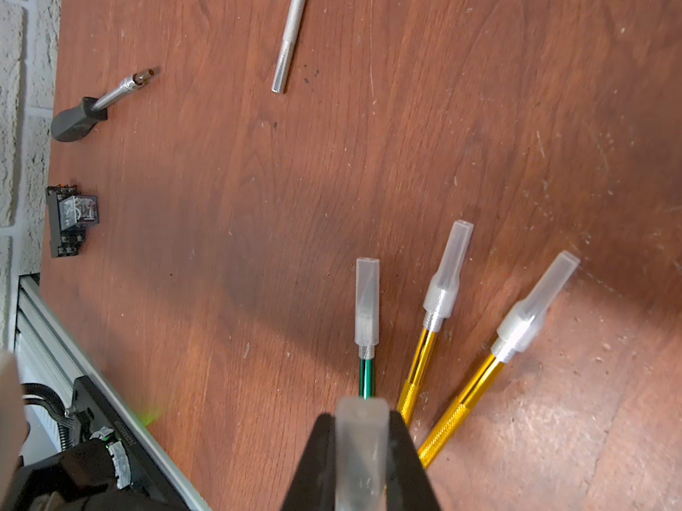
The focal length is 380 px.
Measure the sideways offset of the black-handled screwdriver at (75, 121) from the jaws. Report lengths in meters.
Left 0.277 meters.
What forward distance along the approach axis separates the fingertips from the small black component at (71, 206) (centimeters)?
27.3 centimeters.
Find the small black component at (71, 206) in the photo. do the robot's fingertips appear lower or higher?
Lower.
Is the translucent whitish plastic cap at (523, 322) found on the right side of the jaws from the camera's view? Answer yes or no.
Yes.
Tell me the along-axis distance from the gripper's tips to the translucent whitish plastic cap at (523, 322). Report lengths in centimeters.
5.3 centimeters.
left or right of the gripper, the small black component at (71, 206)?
Left.
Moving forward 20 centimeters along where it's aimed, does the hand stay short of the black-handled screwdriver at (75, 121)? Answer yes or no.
Yes.
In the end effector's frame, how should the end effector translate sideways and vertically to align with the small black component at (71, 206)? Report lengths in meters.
Left 0.285 meters, down 0.069 meters.
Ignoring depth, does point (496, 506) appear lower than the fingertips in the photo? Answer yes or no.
Yes.
